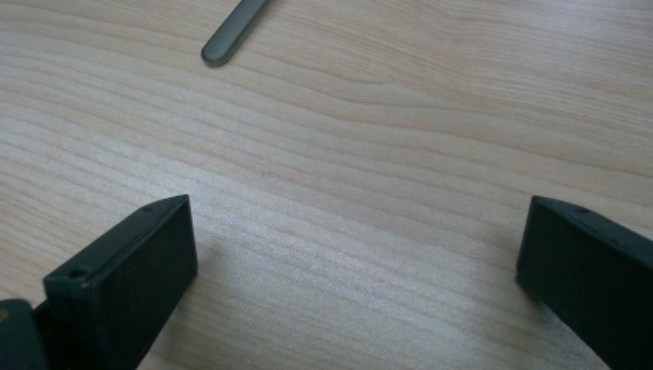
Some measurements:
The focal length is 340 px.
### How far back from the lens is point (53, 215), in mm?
107mm

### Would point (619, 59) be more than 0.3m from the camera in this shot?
no

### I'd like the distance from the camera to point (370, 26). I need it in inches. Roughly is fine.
6in

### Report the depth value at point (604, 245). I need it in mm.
62mm

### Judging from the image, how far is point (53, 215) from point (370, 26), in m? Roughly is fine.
0.14m

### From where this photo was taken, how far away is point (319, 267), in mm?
100mm

